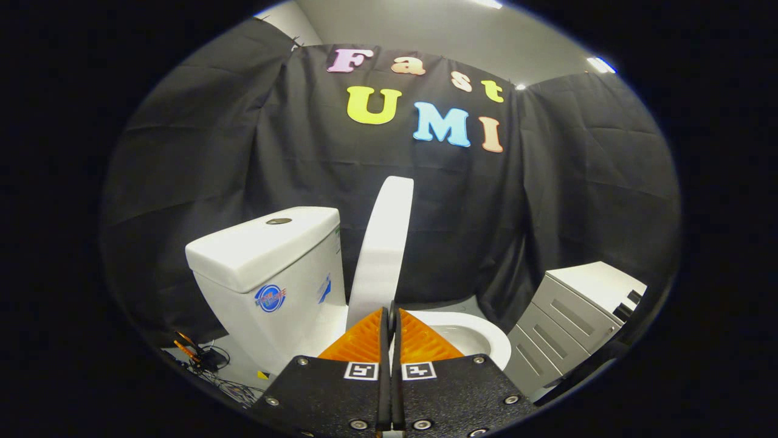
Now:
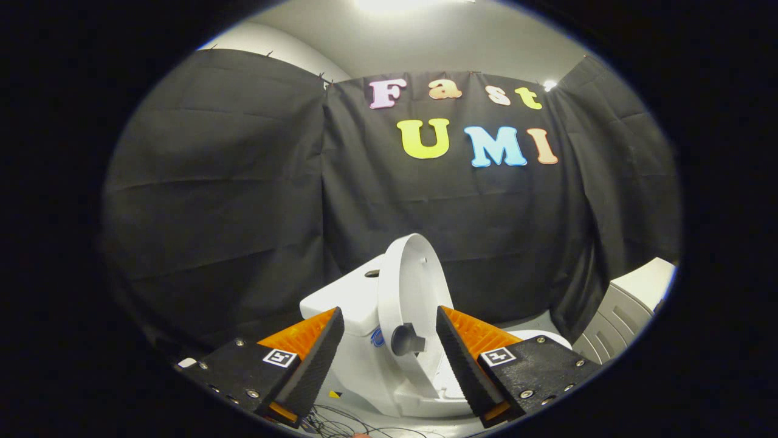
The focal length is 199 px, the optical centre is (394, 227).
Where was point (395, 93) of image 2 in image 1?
[357, 61]
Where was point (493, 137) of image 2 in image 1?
[442, 116]
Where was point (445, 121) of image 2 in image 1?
[397, 93]
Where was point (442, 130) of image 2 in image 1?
[392, 100]
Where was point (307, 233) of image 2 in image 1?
[229, 188]
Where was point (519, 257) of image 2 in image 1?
[445, 236]
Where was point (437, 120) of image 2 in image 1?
[390, 91]
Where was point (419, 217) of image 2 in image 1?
[346, 180]
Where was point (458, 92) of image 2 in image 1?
[422, 71]
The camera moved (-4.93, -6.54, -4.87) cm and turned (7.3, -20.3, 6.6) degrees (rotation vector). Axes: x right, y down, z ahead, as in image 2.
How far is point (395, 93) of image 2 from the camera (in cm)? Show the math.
In image 1: (357, 61)
Lens distortion: too large to triangulate
Depth ≈ 112.2 cm
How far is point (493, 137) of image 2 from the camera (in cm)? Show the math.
In image 1: (442, 116)
Lens distortion: too large to triangulate
Depth ≈ 97.3 cm
